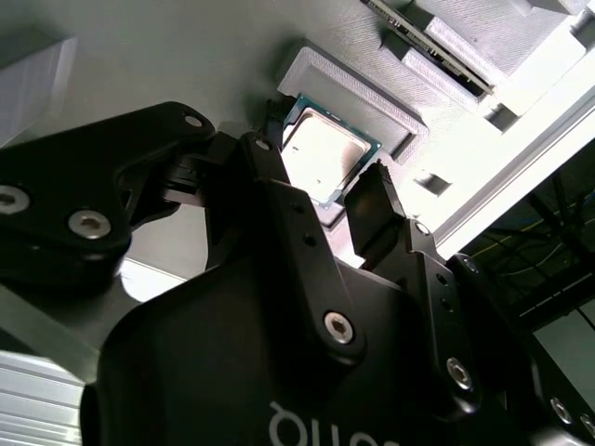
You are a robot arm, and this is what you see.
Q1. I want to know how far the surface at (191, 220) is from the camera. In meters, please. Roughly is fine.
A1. 0.18 m

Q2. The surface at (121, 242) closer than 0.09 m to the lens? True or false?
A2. true

